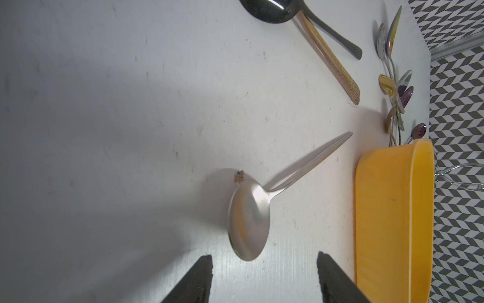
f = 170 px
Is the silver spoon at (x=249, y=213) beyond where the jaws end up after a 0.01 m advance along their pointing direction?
Yes.
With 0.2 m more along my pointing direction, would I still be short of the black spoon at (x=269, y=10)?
No.
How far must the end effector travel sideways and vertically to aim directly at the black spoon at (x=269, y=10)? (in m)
right: 0.012 and up: 0.128
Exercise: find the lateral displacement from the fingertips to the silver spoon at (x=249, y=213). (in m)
left: 0.004
